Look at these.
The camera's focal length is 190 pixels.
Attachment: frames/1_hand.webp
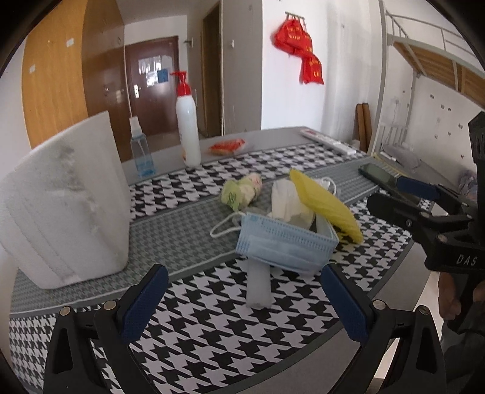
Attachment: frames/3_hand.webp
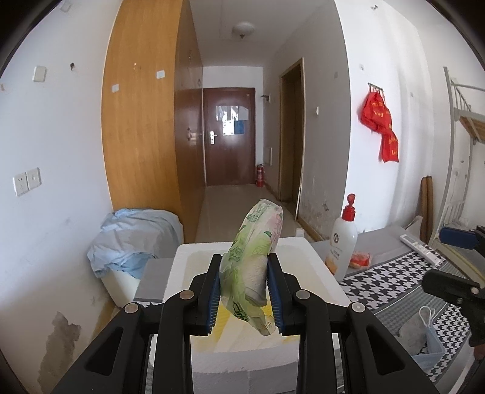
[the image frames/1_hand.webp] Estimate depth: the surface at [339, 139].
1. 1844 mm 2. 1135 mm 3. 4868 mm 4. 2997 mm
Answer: 1.
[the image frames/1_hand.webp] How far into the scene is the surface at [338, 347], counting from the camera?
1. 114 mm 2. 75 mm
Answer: 1.
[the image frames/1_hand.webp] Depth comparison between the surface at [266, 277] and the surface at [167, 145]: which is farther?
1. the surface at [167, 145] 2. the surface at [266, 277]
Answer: 1.
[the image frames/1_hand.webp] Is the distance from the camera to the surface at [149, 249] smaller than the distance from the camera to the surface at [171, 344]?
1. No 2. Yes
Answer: 1.
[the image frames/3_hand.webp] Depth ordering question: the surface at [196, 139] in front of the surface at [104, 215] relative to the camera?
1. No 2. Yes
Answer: 1.
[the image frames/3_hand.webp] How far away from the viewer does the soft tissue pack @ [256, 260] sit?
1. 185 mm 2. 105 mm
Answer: 2.
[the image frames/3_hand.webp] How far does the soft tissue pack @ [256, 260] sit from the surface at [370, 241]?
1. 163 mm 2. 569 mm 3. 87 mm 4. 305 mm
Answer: 2.
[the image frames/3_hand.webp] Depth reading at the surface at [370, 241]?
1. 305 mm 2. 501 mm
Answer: 2.
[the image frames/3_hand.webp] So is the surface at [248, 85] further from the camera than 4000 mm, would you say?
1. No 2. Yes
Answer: 1.
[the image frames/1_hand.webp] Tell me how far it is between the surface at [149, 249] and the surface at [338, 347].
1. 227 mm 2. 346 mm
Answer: 1.
